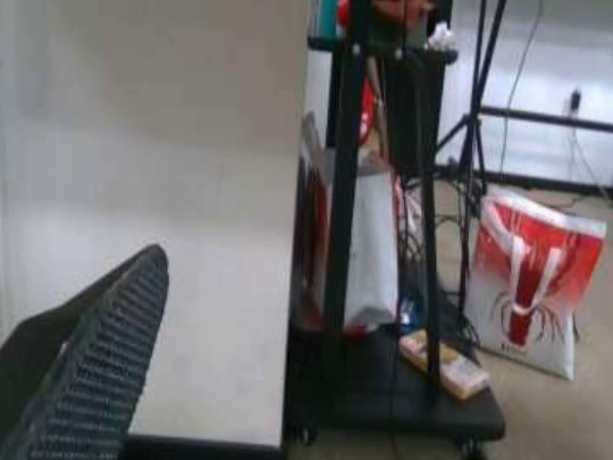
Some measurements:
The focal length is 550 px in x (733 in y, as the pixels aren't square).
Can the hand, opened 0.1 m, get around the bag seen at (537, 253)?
no
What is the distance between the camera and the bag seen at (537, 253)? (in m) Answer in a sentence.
It's roughly 1.33 m from the lens.
